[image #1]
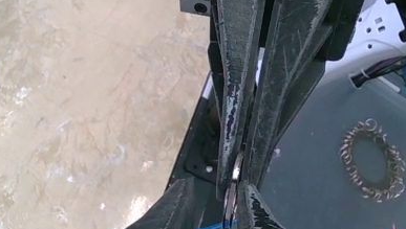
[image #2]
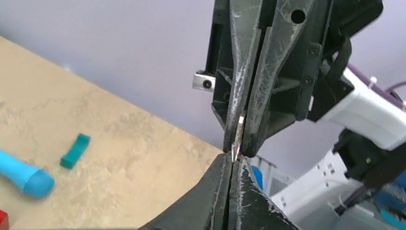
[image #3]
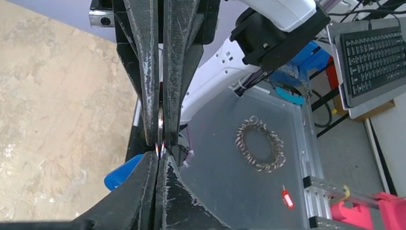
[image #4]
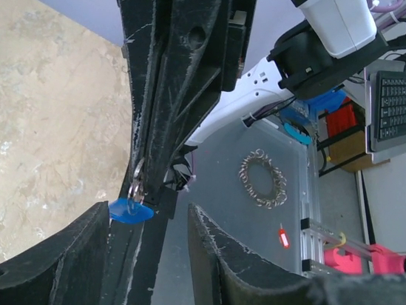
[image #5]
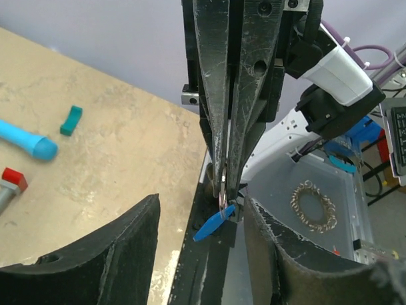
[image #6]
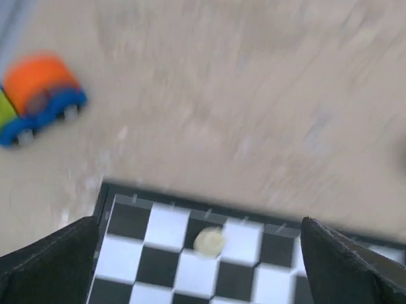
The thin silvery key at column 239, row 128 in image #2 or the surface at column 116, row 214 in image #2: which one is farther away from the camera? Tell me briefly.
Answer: Farther: the surface at column 116, row 214 in image #2
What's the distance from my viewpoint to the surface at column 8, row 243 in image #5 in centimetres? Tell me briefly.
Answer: 54.0 cm, roughly.
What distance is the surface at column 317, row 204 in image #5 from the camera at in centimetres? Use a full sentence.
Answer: The surface at column 317, row 204 in image #5 sits about 87.0 cm away.
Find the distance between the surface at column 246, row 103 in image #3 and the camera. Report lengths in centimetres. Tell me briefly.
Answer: About 98.0 cm.
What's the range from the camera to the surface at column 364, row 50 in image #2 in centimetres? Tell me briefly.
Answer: About 68.8 cm from the camera.
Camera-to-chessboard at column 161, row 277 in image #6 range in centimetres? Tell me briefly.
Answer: Roughly 31.2 cm from the viewpoint.
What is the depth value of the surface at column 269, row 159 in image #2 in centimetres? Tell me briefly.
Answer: It's 95.9 cm away.
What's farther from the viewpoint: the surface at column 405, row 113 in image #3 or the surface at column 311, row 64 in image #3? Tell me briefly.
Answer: Looks like the surface at column 405, row 113 in image #3.
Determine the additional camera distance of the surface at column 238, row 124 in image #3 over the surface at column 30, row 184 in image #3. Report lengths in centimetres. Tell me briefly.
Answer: Estimated 34.4 cm.
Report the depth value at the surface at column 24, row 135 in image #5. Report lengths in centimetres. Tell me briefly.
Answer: Approximately 61.9 cm.
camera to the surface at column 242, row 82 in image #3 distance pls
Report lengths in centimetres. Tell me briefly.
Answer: Around 97.2 cm.
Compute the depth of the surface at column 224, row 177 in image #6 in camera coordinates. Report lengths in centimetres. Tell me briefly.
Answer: Approximately 37.0 cm.
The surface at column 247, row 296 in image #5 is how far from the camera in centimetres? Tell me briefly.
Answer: Its depth is about 64.0 cm.
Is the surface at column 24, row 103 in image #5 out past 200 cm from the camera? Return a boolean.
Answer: False
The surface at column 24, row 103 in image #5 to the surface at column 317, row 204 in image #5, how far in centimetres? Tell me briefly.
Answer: It's about 85.0 cm.
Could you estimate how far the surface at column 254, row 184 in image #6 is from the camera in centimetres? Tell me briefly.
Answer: 37.0 cm, roughly.
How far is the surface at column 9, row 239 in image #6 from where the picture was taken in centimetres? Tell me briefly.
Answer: About 33.0 cm.
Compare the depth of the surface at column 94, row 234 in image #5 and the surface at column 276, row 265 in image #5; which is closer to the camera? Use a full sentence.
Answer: It looks like the surface at column 276, row 265 in image #5 is nearer.
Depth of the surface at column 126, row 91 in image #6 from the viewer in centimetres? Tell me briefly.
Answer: Somewhere near 39.2 cm.
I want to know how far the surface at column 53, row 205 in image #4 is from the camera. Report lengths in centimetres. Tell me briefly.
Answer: Close to 53.5 cm.
